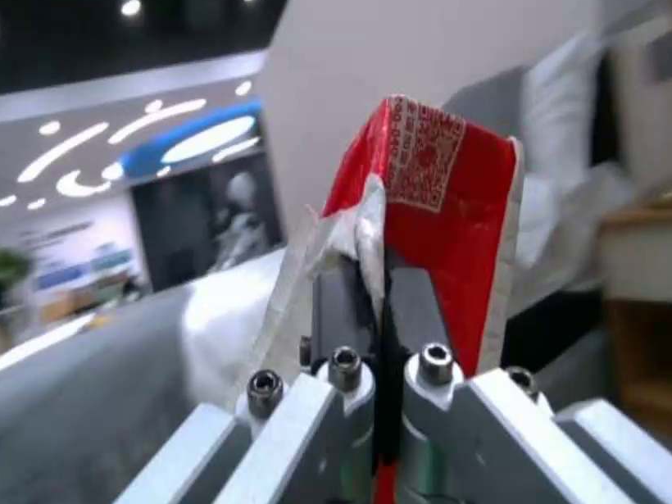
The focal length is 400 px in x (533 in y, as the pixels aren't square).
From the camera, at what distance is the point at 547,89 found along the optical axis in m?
1.278

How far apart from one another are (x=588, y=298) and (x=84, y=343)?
4.312 ft

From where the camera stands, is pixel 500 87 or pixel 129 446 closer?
pixel 129 446

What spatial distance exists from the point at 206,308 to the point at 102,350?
0.191 m

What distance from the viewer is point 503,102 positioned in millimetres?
1304

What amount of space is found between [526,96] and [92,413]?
4.345 feet

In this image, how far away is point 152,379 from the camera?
0.701 meters

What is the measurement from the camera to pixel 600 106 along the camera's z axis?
1.313 meters

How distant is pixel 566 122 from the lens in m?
1.267

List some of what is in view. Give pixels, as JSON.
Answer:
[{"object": "packet", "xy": [449, 215]}]

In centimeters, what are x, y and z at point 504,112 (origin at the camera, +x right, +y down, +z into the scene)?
(53.8, -33.4, 128.9)

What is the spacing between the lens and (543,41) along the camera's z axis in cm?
123.0

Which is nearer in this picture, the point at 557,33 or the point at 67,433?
the point at 67,433

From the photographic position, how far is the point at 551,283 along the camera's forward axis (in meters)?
1.072

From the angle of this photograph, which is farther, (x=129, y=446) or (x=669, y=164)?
(x=669, y=164)

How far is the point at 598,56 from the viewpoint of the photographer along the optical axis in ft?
4.263

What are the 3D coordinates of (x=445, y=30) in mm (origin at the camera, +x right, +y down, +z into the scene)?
(391, -594, 1442)

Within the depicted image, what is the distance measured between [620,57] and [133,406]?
1493mm
